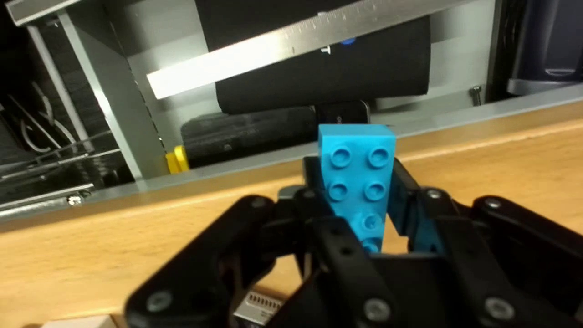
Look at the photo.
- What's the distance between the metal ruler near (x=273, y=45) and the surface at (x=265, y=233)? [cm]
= 23.0
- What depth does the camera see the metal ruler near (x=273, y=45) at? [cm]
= 30.3
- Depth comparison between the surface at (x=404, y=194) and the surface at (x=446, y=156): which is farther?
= surface at (x=446, y=156)
